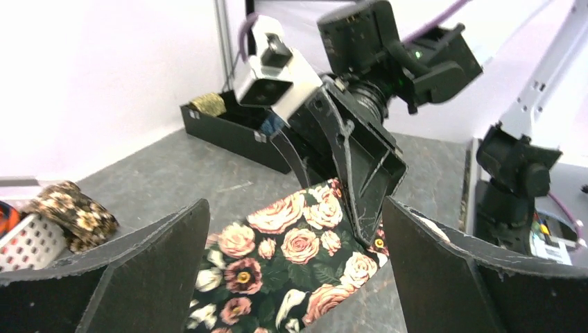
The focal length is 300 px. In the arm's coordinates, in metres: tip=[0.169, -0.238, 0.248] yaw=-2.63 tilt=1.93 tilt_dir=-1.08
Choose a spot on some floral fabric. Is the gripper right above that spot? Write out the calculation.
Floral fabric: at (286, 263)
Going straight down, the gripper lands at: (301, 291)
Offset right in the image: about -0.008 m
Offset up in the image: about 0.014 m
Image right, in the arm's axes = (cos(yaw), sin(yaw)) = (cos(-2.63), sin(-2.63)) = (-0.872, -0.490)
Image up, in the arm's axes = (-sin(yaw), cos(yaw)) = (0.490, -0.872)
Move = offset right * image right + offset up * image up = -0.008 * (-0.872, -0.490) + 0.014 * (0.490, -0.872) = (0.014, -0.008) m
Target = tip + move = (0.169, -0.238) + (0.014, -0.008) = (0.183, -0.246) m
Length of the move = sqrt(0.014^2 + (-0.008)^2) = 0.016 m
Lined up (within 0.02 m)? 0.016 < 0.02, so yes
